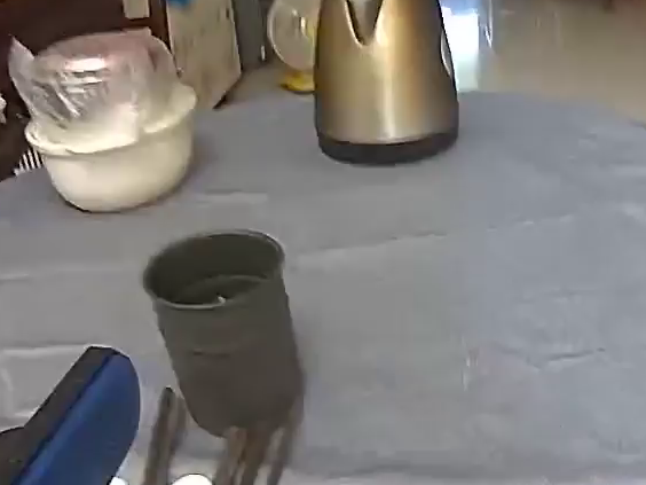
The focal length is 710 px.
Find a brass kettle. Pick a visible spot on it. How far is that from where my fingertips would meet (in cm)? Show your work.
Where the fingertips would meet: pixel (430, 342), depth ~ 12.9 cm
Brass kettle: pixel (385, 80), depth ~ 63.7 cm
Forward = object depth - fingertip depth = 63.7 - 12.9 = 50.8 cm
Right of the fingertips ~ -3.7 cm
Down from the fingertips ~ -9.7 cm
Distance = sqrt(forward**2 + right**2 + down**2) = sqrt(50.8**2 + (-3.7)**2 + (-9.7)**2) = 51.8 cm
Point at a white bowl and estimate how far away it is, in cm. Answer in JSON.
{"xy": [104, 179], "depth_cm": 56.6}
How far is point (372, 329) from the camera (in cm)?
41.9
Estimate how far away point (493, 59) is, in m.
2.998
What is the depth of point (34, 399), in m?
0.348
